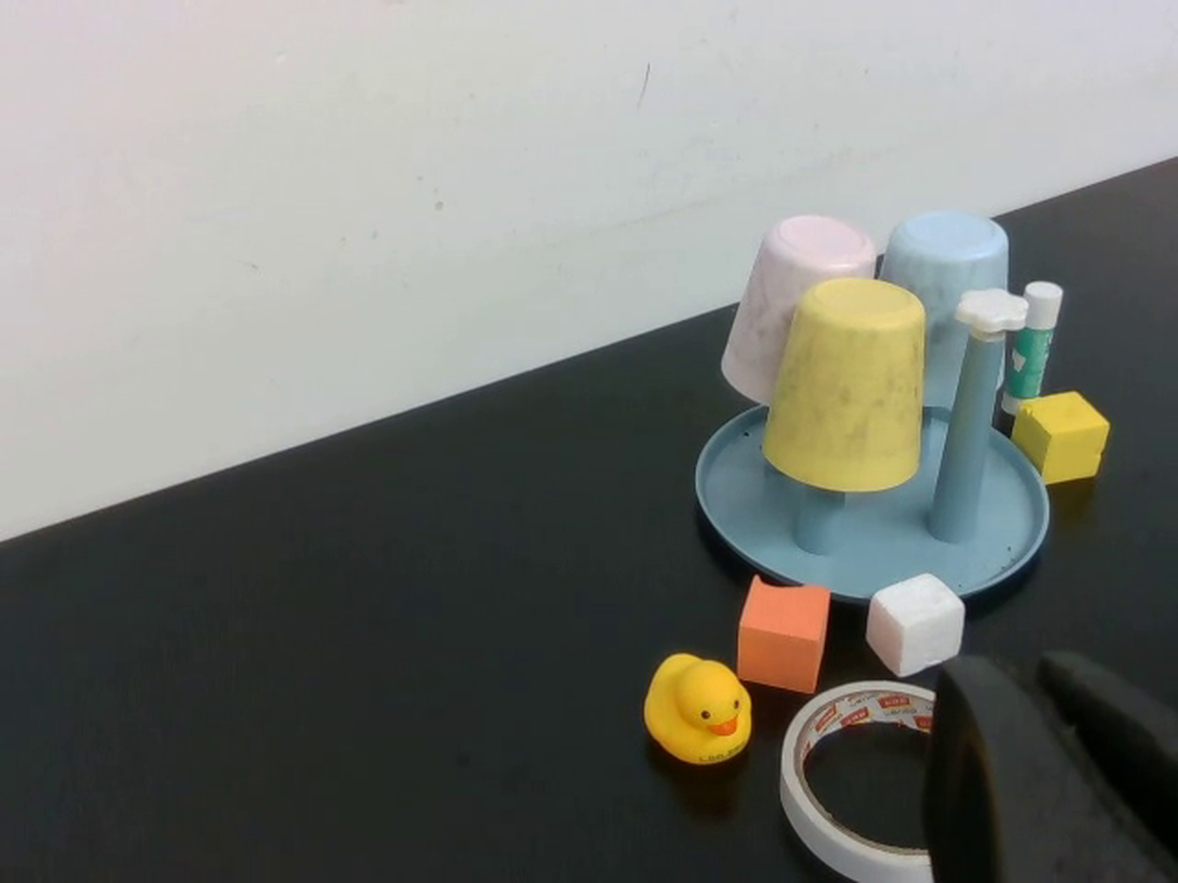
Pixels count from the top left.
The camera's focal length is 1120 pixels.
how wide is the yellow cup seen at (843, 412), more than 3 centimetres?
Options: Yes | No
Yes
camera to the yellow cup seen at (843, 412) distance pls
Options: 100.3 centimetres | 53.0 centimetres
53.0 centimetres
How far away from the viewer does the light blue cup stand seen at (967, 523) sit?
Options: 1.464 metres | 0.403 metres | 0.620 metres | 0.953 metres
0.620 metres
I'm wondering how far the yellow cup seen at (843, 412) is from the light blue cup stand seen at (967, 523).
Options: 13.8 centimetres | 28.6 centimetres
13.8 centimetres
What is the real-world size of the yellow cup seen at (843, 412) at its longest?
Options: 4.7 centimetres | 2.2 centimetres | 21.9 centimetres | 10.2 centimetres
10.2 centimetres
